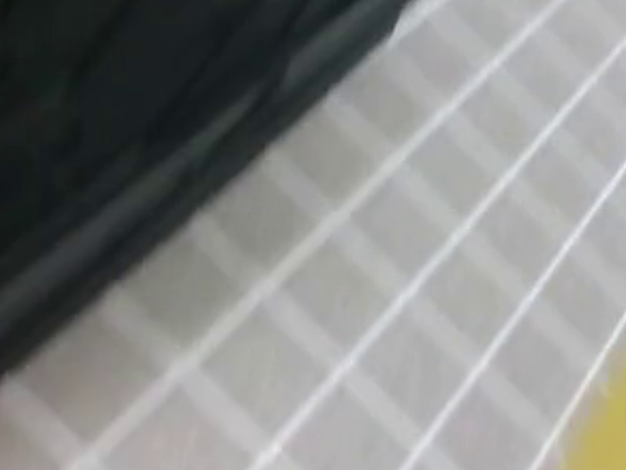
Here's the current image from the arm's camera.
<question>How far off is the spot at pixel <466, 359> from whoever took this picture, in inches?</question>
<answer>About 18.8 in</answer>
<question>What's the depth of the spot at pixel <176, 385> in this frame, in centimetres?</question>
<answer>About 41.1 cm</answer>
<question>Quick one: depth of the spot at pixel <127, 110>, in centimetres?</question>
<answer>About 43.9 cm</answer>
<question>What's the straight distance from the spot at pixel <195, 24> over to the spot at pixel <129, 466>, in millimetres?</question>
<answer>About 167 mm</answer>
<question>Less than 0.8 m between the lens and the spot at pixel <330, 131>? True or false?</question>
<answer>True</answer>
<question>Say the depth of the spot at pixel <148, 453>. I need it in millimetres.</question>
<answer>About 394 mm</answer>
